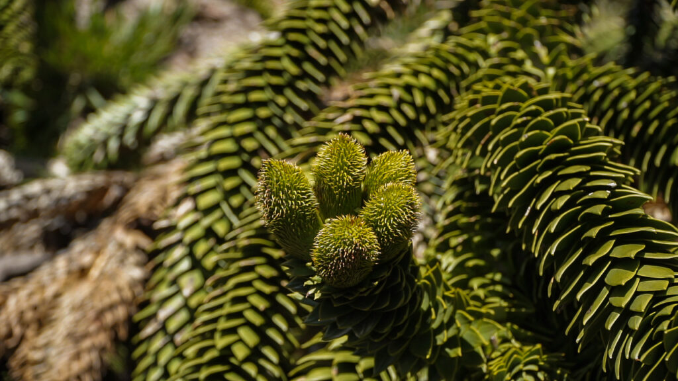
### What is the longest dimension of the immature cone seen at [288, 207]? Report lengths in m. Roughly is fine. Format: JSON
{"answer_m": 0.08}

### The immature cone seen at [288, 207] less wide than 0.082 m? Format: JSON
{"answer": true}

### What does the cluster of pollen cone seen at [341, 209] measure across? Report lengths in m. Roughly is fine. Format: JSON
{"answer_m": 0.12}

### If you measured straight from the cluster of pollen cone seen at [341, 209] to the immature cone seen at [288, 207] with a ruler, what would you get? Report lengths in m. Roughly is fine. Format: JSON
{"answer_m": 0.05}

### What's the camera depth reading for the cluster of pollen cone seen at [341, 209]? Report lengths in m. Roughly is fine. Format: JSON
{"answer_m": 0.57}

